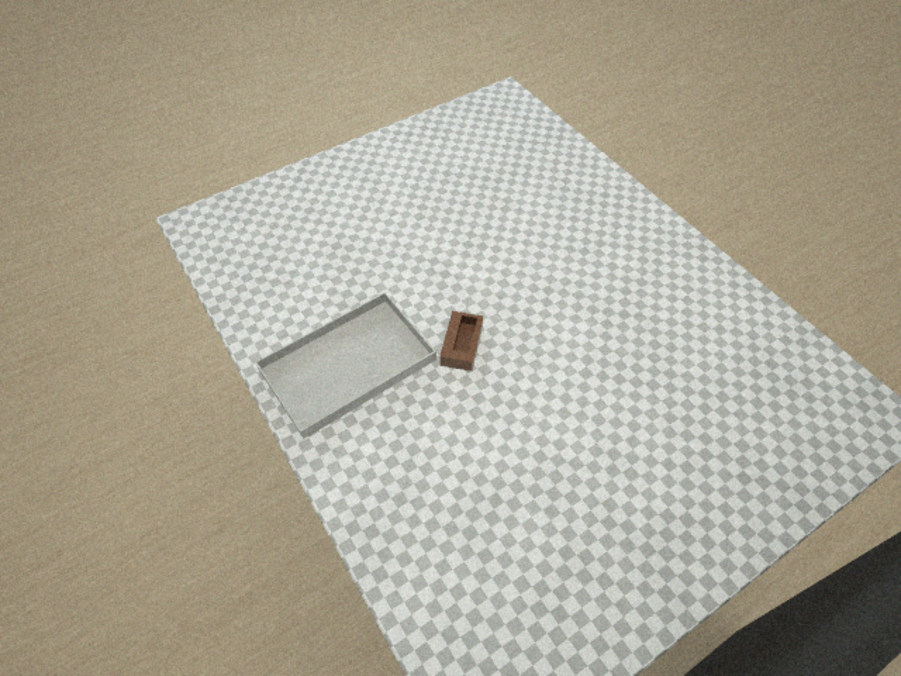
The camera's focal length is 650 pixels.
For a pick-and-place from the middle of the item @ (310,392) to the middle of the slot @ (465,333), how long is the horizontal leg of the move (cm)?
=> 16
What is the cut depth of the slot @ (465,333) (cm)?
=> 2
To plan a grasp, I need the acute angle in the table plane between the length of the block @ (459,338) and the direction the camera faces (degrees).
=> 13
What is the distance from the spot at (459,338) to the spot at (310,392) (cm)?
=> 21
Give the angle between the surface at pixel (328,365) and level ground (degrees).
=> 0
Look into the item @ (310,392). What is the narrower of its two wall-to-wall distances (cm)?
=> 12
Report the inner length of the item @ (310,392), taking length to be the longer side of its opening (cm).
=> 20
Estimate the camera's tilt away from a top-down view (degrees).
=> 35
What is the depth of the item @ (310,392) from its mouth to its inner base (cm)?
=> 2
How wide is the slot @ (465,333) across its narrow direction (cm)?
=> 2
